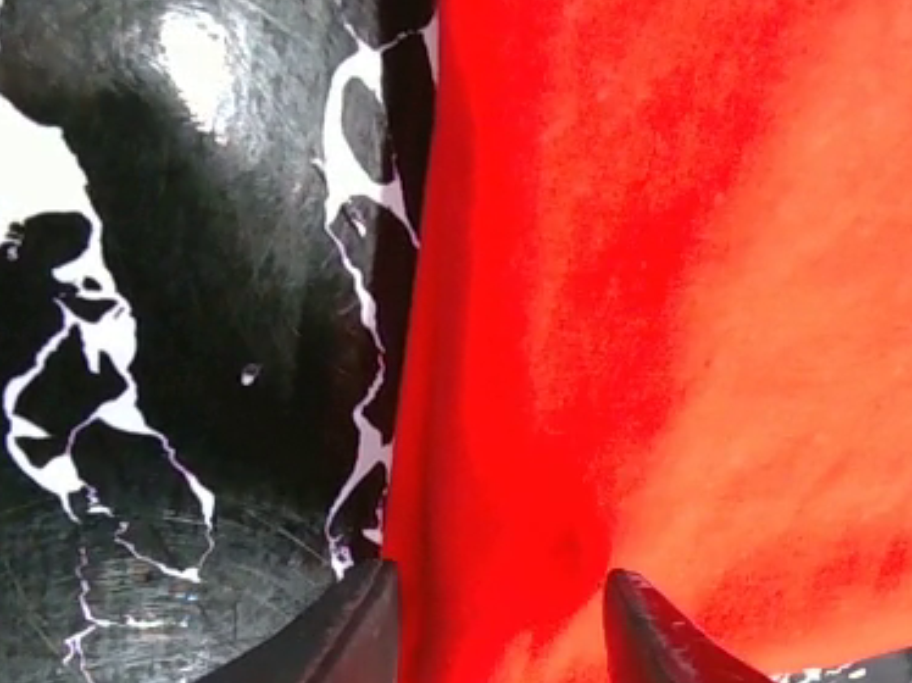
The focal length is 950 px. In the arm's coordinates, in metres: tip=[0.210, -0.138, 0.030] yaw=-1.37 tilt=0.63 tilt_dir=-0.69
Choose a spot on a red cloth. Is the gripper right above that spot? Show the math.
Red cloth: pixel (859, 225)
Going straight down, the gripper lands at: (488, 582)
Error right in the picture ~ 0.080 m
Error up in the picture ~ 0.047 m
Picture right, in the arm's axes = (cos(yaw), sin(yaw)) = (cos(-1.37), sin(-1.37)) = (0.199, -0.980)
Picture up, in the arm's axes = (-sin(yaw), cos(yaw)) = (0.980, 0.199)
Move = error right * picture right + error up * picture up = 0.080 * (0.199, -0.980) + 0.047 * (0.980, 0.199) = (0.062, -0.069) m
New position = tip + move = (0.210, -0.138) + (0.062, -0.069) = (0.272, -0.207) m
Length of the move = sqrt(0.062**2 + (-0.069)**2) = 0.093 m
Lined up (within 0.02 m)? 0.093 >= 0.02, so no
